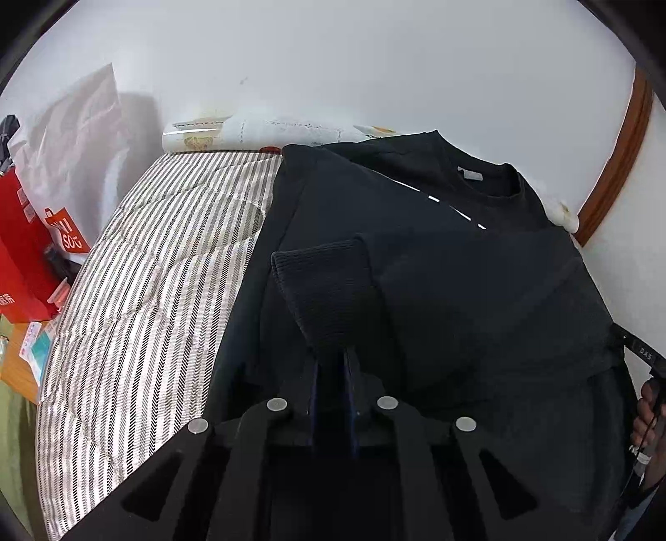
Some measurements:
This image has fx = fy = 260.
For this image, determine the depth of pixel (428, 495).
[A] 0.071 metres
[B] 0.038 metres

[B] 0.038 metres

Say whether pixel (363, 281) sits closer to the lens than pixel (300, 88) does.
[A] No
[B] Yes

[B] Yes

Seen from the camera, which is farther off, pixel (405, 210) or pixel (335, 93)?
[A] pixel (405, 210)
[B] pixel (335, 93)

[B] pixel (335, 93)

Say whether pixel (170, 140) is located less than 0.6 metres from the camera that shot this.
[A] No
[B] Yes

[B] Yes

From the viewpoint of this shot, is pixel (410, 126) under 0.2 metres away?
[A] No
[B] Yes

[A] No

